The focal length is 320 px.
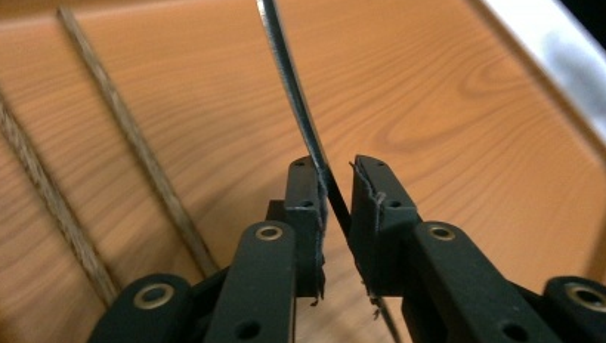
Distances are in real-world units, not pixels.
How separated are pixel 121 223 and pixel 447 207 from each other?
156 millimetres

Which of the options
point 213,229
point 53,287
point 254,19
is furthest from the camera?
point 254,19

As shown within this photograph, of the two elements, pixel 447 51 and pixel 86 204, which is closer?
pixel 86 204

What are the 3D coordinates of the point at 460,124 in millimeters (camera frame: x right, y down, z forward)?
(105, -31, 212)

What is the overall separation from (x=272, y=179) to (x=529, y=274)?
15.9 cm

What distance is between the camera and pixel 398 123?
18.8 cm

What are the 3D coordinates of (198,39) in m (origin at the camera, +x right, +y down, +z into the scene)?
(-0.050, -0.064, 0.155)

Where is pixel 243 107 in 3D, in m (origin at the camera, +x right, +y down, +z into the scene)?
(-0.028, -0.030, 0.149)

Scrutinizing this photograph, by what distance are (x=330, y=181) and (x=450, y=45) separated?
21.3 centimetres

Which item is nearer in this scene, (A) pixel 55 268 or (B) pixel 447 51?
(A) pixel 55 268

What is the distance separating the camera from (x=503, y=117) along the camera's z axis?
238 millimetres

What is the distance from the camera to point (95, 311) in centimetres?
9.7

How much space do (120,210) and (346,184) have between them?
3.68 inches

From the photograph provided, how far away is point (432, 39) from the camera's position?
0.24 meters

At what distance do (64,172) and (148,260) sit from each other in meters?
0.04

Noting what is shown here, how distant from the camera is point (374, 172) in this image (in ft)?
0.31

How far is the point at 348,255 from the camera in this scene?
139mm

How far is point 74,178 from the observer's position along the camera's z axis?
0.11m

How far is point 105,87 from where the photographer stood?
126 millimetres

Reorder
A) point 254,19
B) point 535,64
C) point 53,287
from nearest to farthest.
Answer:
1. point 53,287
2. point 254,19
3. point 535,64

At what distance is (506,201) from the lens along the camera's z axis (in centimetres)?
19.9

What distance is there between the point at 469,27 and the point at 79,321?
32.8 centimetres

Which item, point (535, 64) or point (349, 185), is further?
point (535, 64)
